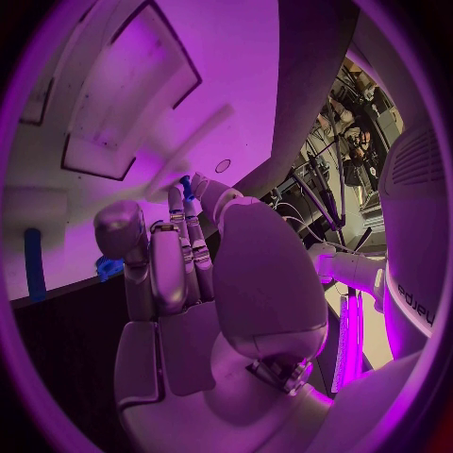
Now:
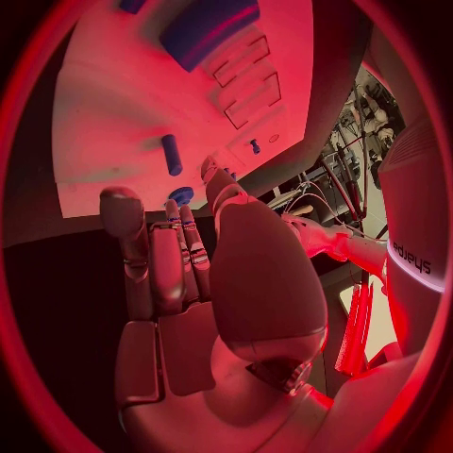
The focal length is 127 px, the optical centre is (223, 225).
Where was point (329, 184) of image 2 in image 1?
[301, 194]
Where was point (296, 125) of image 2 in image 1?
[259, 139]
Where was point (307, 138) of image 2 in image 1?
[275, 155]
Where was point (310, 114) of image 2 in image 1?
[278, 121]
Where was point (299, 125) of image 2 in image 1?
[263, 138]
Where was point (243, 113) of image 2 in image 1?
[121, 146]
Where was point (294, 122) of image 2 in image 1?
[255, 135]
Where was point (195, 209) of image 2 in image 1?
hidden
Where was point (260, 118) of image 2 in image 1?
[185, 139]
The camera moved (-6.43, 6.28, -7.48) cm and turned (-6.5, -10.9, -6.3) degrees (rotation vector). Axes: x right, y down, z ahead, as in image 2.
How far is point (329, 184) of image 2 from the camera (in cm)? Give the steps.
Match in image 1: (301, 194)
Lens distortion: too large to triangulate
Estimated depth ≈ 111.0 cm
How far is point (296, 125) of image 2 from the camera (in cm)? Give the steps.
Match in image 1: (259, 139)
Lens distortion: too large to triangulate
Estimated depth ≈ 20.7 cm
